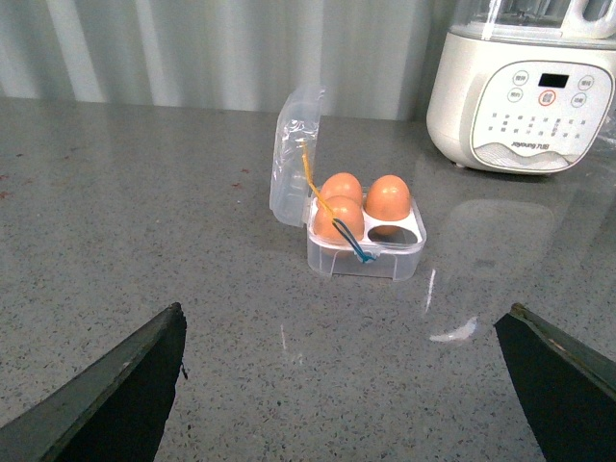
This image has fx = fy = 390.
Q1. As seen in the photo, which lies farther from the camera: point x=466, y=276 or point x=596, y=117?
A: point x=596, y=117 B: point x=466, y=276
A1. A: point x=596, y=117

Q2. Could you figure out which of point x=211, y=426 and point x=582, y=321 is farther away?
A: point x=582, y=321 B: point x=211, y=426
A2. A: point x=582, y=321

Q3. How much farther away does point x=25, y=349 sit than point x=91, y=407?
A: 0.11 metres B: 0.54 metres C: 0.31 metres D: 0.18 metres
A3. D: 0.18 metres

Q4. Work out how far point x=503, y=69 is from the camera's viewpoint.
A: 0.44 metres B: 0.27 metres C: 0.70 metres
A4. A: 0.44 metres

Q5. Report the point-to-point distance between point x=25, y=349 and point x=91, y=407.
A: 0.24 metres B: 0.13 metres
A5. A: 0.24 metres

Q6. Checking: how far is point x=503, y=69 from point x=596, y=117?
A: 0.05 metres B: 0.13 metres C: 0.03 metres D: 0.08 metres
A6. B: 0.13 metres

